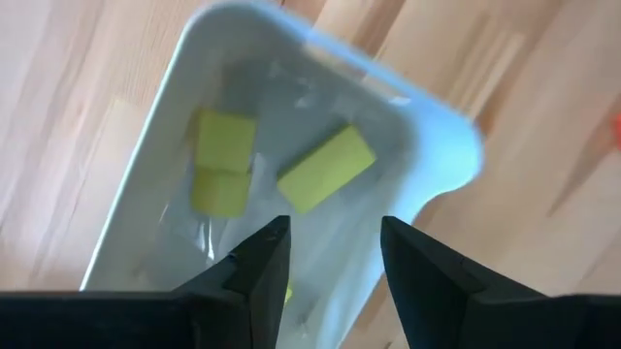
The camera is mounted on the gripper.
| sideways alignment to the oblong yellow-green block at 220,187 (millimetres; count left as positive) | 64 |
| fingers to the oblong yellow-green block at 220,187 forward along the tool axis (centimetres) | 7 |
